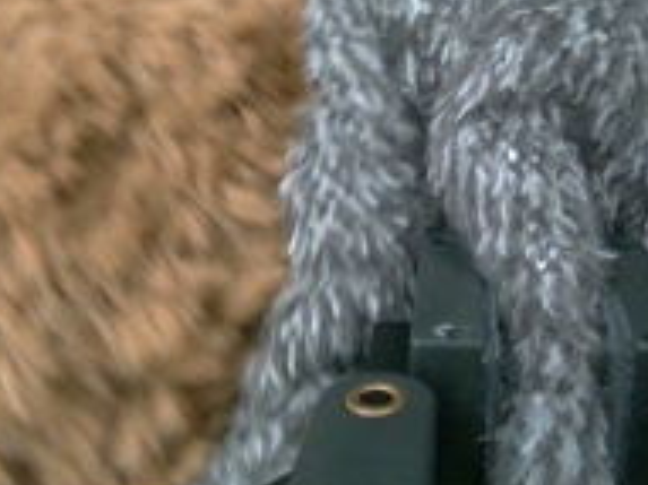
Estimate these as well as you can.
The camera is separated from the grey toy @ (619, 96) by 3.4 inches.
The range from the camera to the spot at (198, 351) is 4.1 inches.
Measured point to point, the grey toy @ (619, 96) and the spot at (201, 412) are 2.6 inches apart.
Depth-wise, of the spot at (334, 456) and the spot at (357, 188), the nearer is the spot at (334, 456).
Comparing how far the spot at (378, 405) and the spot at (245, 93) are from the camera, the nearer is the spot at (378, 405).
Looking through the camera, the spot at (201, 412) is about 3.9 inches away.
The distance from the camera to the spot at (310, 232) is 3.7 inches.
